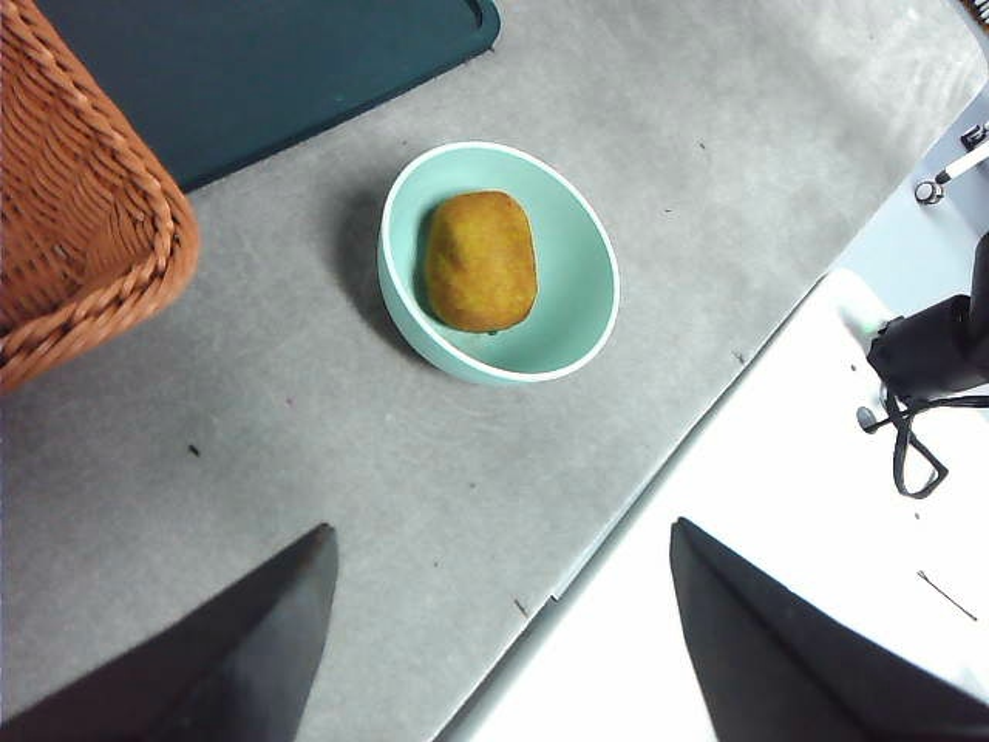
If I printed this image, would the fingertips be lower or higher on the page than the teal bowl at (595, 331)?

lower

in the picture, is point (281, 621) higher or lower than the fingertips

lower

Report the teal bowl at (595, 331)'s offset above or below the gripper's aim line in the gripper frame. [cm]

2.9 centimetres down

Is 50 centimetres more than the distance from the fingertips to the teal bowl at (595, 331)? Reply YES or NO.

YES

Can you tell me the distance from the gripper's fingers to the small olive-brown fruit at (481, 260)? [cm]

21.7 centimetres

